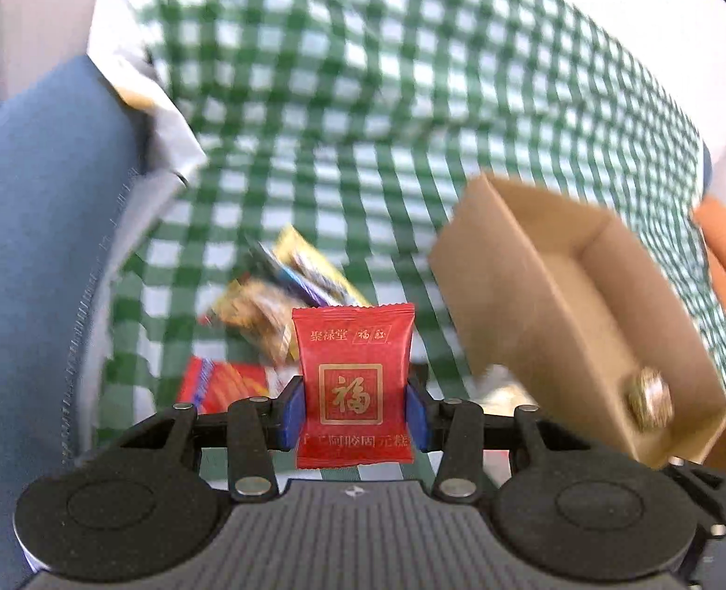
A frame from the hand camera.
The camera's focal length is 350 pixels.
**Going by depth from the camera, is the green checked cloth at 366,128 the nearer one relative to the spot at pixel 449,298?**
no

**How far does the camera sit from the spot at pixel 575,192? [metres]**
about 0.598 metres

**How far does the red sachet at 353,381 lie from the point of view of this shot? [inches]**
about 5.7 inches

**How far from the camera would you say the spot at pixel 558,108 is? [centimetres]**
about 54.8 centimetres

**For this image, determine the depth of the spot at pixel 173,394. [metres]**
about 0.233 metres

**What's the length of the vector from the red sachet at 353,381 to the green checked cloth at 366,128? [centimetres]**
about 44.2 centimetres

